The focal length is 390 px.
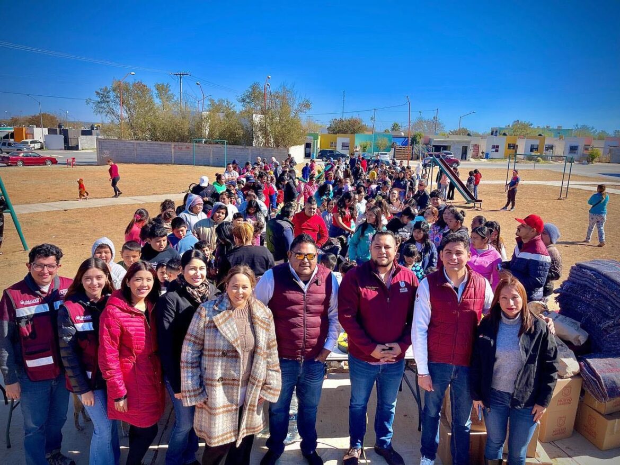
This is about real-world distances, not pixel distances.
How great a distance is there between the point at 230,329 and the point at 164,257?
200cm

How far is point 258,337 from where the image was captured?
2.66 meters

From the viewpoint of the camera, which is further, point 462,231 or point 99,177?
point 99,177

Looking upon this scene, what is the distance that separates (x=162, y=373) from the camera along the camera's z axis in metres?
2.83

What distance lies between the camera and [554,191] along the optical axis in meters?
22.1

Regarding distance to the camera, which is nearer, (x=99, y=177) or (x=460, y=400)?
(x=460, y=400)

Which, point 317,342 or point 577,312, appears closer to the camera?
point 317,342

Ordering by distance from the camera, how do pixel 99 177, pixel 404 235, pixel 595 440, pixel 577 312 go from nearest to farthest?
pixel 595 440 < pixel 577 312 < pixel 404 235 < pixel 99 177

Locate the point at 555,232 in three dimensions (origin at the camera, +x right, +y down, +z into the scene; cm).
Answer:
(288, 0, 460)

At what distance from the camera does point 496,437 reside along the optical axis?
285 cm

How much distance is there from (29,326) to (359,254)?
12.8 ft

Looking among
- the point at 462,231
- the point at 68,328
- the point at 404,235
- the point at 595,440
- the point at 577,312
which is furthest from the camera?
the point at 404,235

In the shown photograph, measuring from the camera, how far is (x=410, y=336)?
3.00 meters

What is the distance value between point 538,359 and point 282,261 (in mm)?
3699

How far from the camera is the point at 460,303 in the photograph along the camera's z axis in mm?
2812

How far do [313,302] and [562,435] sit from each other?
2.55 m

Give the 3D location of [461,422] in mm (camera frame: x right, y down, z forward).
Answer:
(1144, 1435, 2957)

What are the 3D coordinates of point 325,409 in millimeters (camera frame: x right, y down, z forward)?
(150, 1755, 3887)

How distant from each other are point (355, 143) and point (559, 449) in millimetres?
56722

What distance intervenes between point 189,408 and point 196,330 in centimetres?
70

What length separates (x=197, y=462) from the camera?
307 centimetres

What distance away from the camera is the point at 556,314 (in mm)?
4074

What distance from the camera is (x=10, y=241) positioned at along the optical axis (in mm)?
10000
